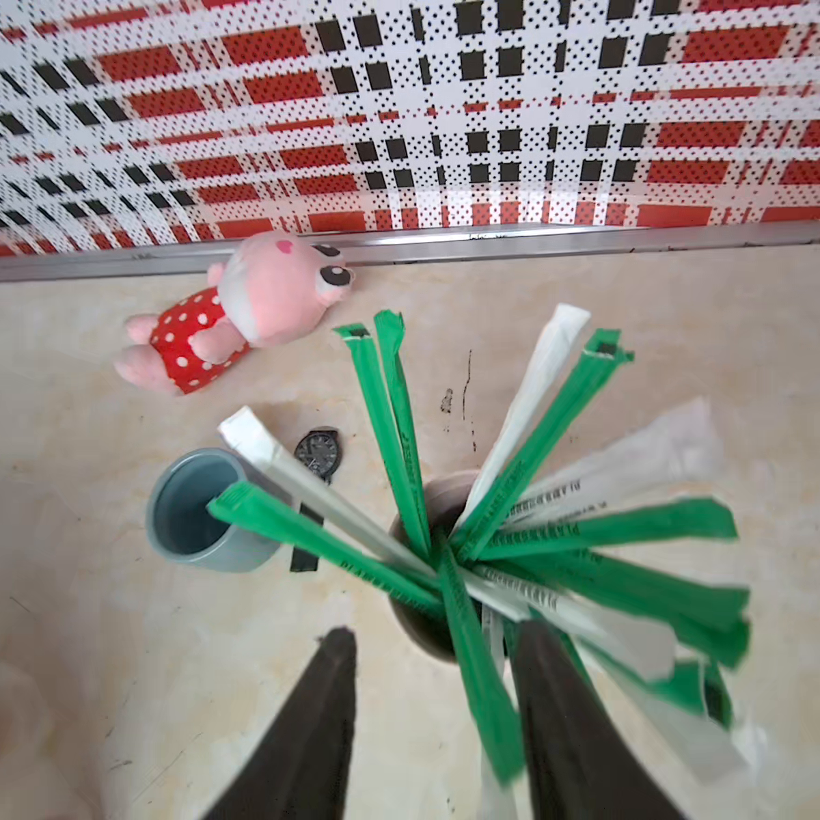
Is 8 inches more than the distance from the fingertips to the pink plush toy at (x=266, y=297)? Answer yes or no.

no

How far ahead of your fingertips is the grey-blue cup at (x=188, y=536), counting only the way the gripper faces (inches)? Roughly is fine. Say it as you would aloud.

eight inches

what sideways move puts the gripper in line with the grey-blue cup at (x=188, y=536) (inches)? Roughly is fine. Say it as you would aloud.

seven inches to the left

